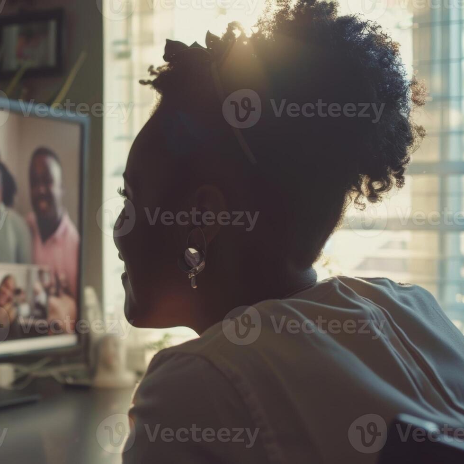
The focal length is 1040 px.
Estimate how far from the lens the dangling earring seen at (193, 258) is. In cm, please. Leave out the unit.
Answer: 105.8
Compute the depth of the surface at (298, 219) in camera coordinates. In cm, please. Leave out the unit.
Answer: 102.9
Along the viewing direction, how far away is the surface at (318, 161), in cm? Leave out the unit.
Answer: 102.7
